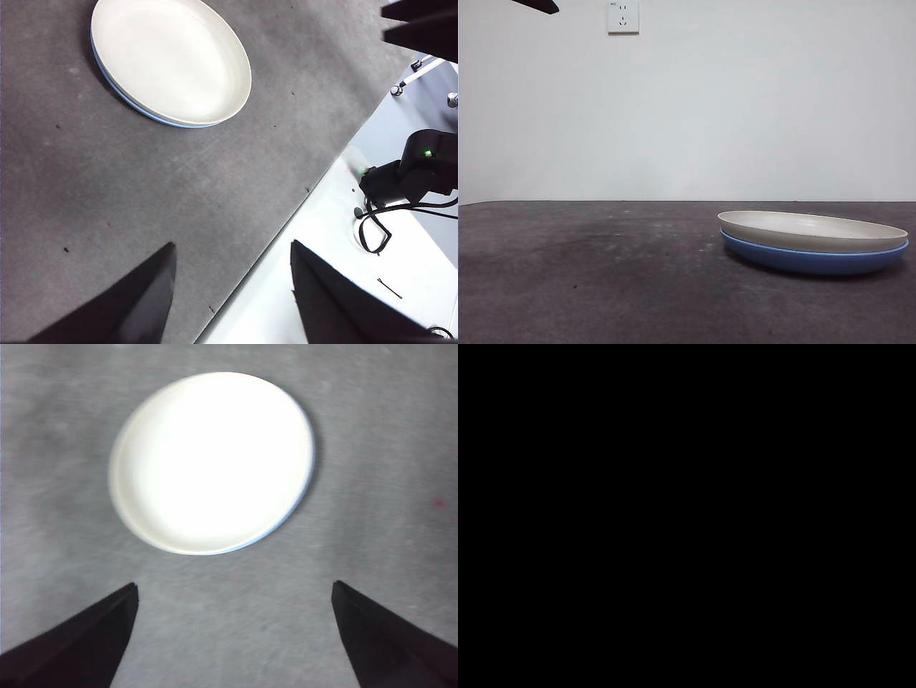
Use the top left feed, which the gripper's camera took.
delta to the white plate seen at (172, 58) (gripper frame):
Left 8 cm; up 6 cm; forward 34 cm.
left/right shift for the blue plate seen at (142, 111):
Left 11 cm.
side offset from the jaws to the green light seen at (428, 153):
Right 26 cm.
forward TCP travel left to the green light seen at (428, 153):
32 cm.
